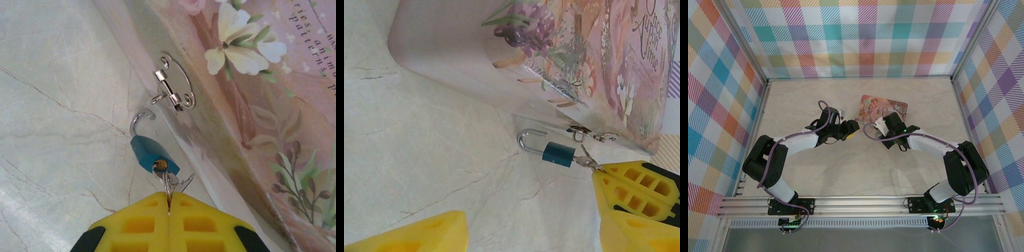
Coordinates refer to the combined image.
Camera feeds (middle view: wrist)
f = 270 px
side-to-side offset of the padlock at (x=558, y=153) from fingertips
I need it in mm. 23 millimetres right.
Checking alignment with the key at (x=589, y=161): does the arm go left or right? Right.
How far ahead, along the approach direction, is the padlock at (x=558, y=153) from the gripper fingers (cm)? About 12.1 centimetres.
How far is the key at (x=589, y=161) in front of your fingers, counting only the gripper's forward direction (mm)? About 120 millimetres.
